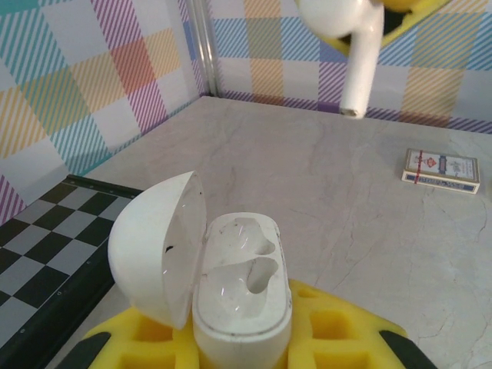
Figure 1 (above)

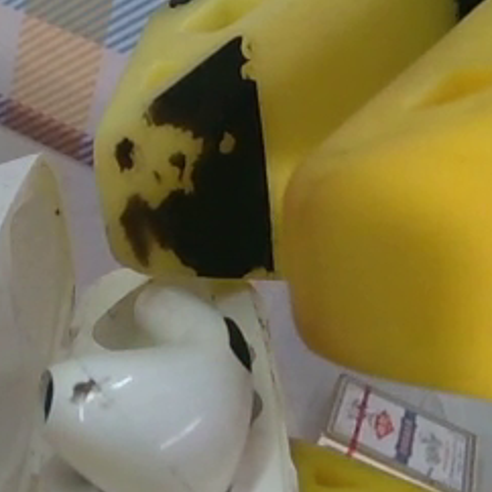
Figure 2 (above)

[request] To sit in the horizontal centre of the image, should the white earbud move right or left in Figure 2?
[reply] right
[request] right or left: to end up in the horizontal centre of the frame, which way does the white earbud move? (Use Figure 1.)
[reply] left
